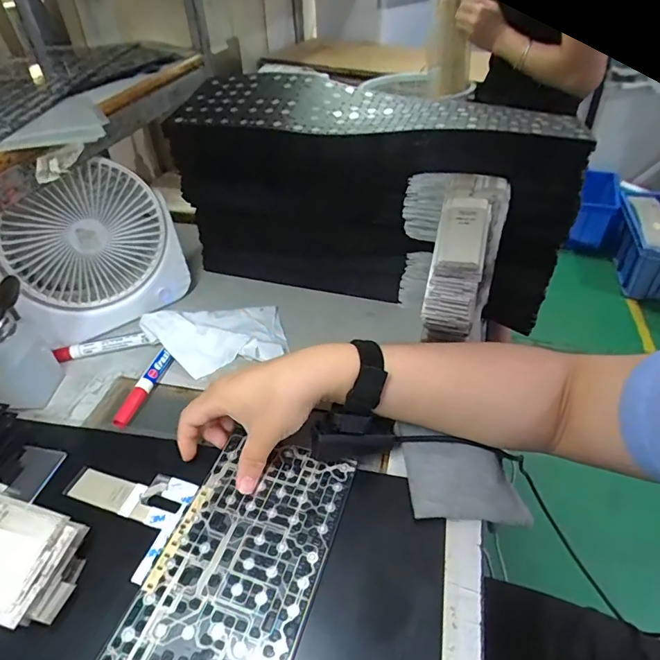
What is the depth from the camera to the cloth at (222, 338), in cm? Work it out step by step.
Opposite edges: (141, 329), (280, 323)
Real span across the view ≈ 16.1 cm
Span in the image = √((280 - 141)² + (329 - 323)²) = 139 px
Focal length ≈ 460 px
Depth = focal length × real span / span in the image = 460 × 16.1 / 139 = 53.3 cm
